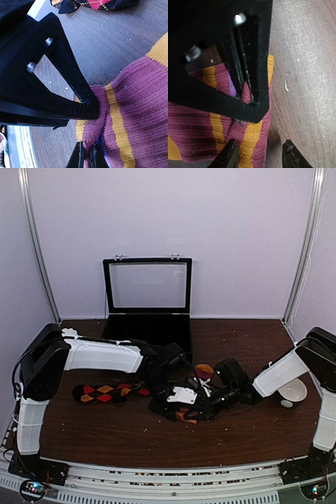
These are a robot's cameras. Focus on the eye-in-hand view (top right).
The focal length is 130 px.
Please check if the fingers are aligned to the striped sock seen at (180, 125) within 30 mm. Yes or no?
No.
